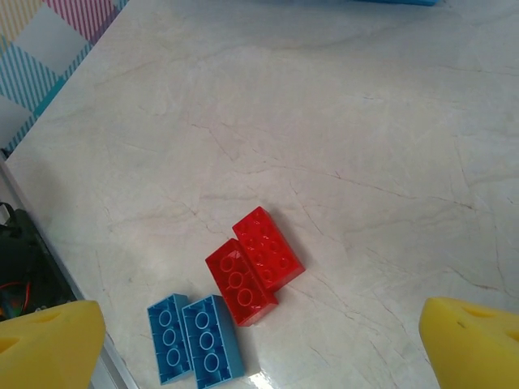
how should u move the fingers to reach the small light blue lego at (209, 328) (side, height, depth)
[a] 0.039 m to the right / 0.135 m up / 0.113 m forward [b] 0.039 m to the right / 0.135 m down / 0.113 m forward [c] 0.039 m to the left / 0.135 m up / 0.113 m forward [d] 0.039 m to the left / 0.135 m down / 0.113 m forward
d

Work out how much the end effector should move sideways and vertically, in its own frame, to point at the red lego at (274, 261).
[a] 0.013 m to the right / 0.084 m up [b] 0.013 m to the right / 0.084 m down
b

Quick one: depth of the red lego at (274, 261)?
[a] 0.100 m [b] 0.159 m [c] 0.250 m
c

